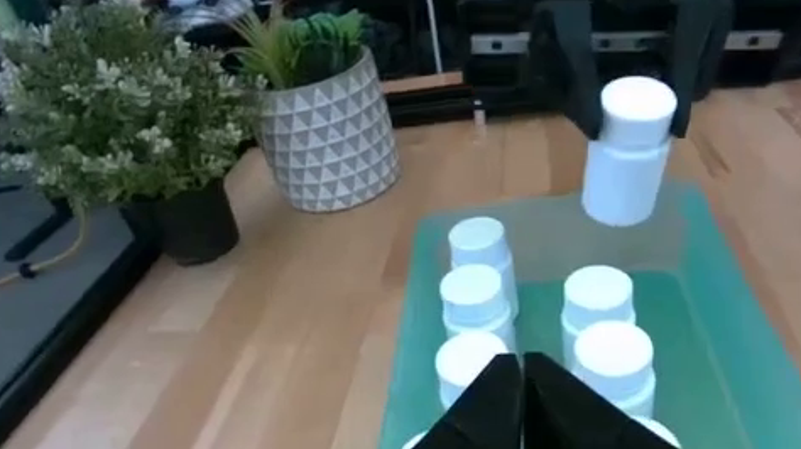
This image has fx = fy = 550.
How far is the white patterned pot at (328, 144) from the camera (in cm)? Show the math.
Physical size: about 12.1 cm
Opposite edges: (310, 84), (357, 203)
Size in pixels = sqrt((357 - 310)^2 + (203 - 84)^2) = 128 px
Depth = focal length * physical size / size in pixels = 550 * 12.1 / 128 = 52.0 cm
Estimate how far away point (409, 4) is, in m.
0.97
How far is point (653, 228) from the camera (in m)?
0.38
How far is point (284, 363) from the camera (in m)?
0.39
